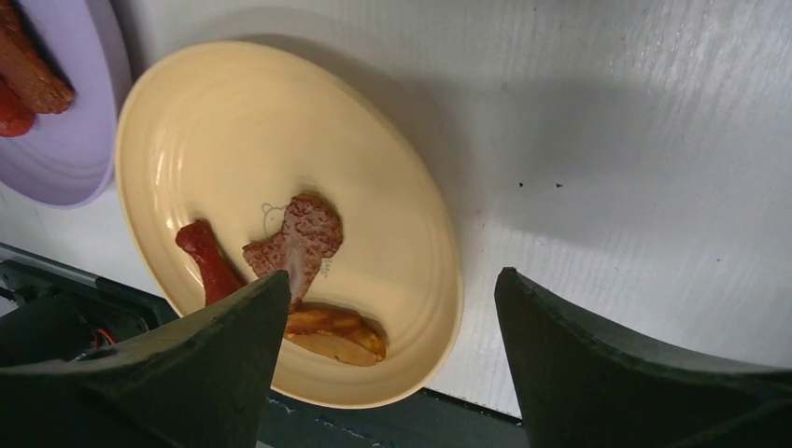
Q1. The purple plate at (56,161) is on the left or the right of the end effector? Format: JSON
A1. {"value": "left"}

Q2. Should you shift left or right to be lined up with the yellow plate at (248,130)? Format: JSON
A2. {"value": "left"}

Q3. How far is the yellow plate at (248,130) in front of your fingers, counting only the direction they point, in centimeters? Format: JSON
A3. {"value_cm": 8.1}

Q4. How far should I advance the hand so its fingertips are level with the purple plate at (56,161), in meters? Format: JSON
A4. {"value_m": 0.126}

